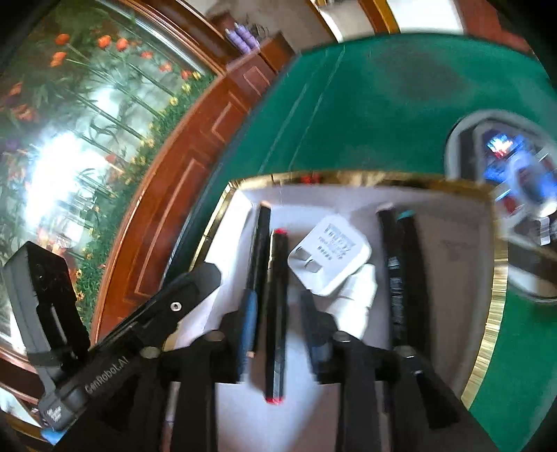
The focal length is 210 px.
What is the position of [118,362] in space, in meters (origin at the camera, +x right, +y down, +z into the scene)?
(-0.073, 0.057, 0.066)

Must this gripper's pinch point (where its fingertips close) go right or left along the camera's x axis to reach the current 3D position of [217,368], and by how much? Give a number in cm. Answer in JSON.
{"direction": "left", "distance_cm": 2.4}

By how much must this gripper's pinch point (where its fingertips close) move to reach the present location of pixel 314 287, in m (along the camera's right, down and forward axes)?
(0.025, -0.004, 0.009)

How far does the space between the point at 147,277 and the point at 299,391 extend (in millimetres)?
903

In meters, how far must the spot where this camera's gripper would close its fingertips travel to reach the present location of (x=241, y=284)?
0.085

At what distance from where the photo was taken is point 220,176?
31.3 cm

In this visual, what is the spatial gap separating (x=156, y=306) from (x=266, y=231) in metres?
0.126

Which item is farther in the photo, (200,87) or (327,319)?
(200,87)

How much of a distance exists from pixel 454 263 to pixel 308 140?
0.685 ft

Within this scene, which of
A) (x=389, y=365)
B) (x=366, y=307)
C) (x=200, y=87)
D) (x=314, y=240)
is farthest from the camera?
(x=200, y=87)

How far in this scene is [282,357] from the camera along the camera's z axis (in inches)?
5.74

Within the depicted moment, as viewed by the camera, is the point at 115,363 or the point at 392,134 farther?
the point at 392,134

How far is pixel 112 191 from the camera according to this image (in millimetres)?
698

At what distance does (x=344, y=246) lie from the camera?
0.137 meters

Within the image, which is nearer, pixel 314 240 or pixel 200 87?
pixel 314 240

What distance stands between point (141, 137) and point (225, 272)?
3.022 ft

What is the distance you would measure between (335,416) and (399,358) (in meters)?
0.092

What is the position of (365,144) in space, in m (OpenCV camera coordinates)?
(0.092, -0.098, 0.192)

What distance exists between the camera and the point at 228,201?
218mm

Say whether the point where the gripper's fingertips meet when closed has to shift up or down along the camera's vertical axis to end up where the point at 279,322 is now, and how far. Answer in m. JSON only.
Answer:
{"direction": "down", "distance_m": 0.029}

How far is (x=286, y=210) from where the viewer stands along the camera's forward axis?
0.207 metres

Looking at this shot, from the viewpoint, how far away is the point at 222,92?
0.948m

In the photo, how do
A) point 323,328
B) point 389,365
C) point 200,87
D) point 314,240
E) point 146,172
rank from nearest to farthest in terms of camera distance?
point 389,365
point 323,328
point 314,240
point 146,172
point 200,87

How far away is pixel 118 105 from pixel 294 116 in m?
0.939

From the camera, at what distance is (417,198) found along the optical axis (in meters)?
0.117

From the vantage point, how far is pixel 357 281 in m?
0.129

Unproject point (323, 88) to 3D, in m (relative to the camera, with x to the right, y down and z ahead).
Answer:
(0.077, -0.244, 0.276)
